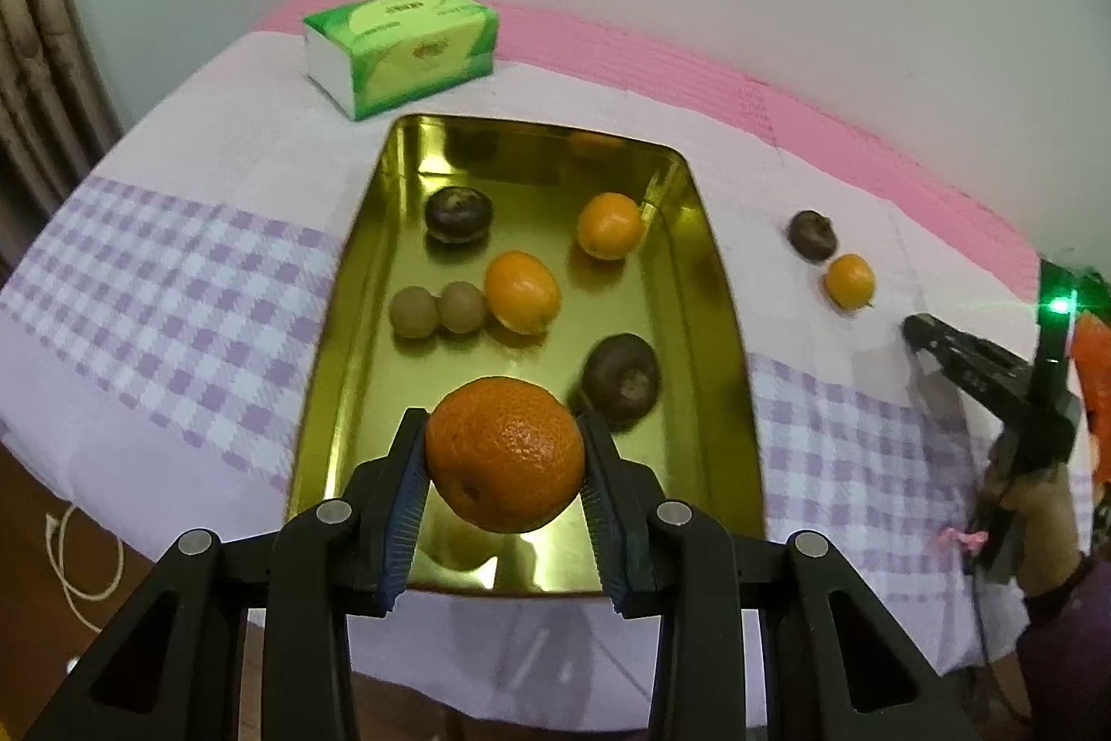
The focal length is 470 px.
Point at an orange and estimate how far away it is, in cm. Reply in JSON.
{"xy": [505, 450], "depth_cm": 9.5}
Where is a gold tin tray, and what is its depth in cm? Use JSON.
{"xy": [668, 294], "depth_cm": 26.3}
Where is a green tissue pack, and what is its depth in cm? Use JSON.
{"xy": [377, 54], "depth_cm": 29.1}
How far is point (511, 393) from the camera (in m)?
0.106
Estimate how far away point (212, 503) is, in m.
0.173
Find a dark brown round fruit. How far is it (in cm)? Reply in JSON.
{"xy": [459, 214], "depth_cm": 25.1}
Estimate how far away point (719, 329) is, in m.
0.210
